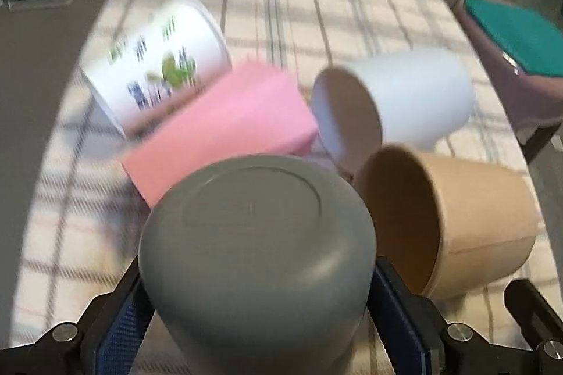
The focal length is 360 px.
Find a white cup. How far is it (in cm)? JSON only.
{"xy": [156, 68], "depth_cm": 19.7}
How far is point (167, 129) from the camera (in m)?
0.176
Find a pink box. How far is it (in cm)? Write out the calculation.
Pixel: (253, 110)
Endpoints: (122, 161), (302, 97)
Apparent size = √((302 - 122)² + (161 - 97)²) = 191 px
Physical size ≈ 9.8 cm
Distance = focal length · physical size / apparent size = 360 · 9.8 / 191 = 18.5 cm
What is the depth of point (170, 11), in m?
0.203
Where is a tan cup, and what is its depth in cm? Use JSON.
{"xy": [456, 226], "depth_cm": 13.3}
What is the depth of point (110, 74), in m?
0.189
